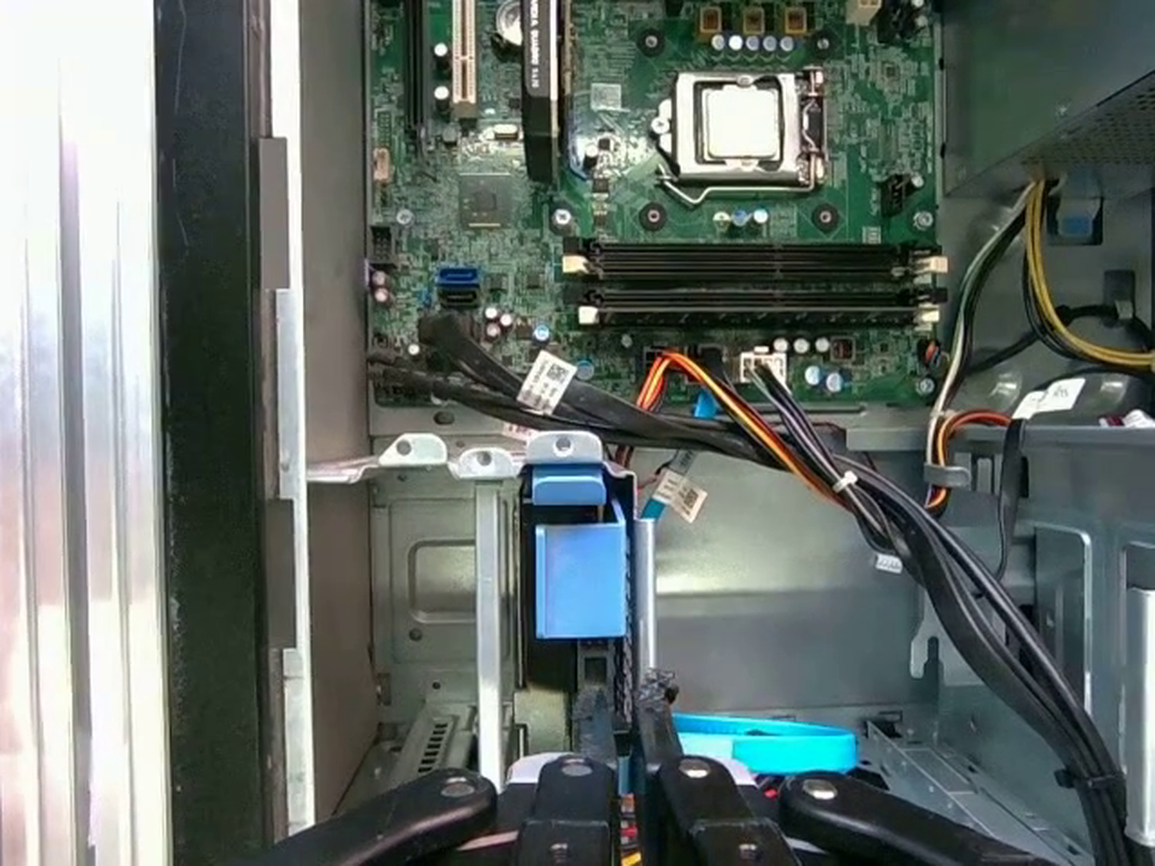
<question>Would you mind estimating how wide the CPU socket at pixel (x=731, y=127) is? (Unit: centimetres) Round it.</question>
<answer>Around 5 centimetres</answer>
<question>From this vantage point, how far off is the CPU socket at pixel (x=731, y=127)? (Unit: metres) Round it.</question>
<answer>Around 0.30 metres</answer>
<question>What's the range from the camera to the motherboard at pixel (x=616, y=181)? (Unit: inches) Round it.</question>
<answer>Around 12 inches</answer>
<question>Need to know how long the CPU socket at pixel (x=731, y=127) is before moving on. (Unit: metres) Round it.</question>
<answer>Around 0.07 metres</answer>
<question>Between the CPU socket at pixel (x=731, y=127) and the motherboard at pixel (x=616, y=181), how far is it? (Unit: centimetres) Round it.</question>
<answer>Around 5 centimetres</answer>
